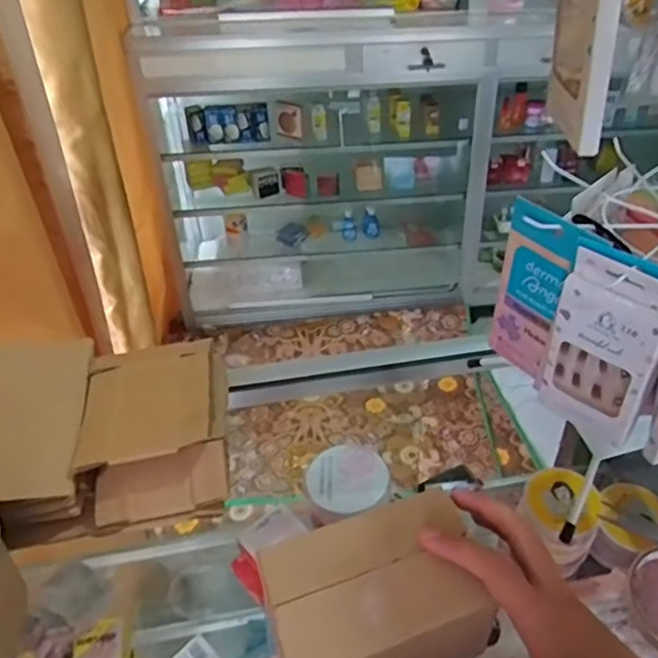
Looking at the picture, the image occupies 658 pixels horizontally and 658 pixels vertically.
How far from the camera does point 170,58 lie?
1867mm

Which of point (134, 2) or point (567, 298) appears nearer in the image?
point (567, 298)

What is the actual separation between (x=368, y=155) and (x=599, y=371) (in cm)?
151.3

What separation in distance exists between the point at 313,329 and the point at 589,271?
1.622 m

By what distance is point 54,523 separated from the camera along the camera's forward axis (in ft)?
1.658

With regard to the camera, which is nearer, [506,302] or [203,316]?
[506,302]

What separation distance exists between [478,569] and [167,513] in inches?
9.67

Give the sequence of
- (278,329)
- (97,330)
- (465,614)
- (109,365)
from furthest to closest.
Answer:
(278,329), (97,330), (109,365), (465,614)

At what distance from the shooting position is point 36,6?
1.029 metres

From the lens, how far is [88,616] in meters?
0.698

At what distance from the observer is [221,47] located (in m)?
1.764

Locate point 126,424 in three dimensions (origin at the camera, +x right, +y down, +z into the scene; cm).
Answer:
(-15.6, 7.3, 51.0)

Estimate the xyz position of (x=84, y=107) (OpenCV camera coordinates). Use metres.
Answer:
(-0.446, -0.406, 1.175)

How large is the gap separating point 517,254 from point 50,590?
0.580 m

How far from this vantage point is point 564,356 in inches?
17.29

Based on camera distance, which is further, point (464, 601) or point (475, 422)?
point (475, 422)

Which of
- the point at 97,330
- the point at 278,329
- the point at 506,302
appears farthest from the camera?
the point at 278,329

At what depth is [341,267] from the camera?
6.794 feet

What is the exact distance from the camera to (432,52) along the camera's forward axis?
1621 mm

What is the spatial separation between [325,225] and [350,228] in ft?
0.264

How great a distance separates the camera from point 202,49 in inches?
70.59

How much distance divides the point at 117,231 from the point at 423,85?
2.963 feet

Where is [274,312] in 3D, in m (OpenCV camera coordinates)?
(-0.174, -0.057, 2.056)
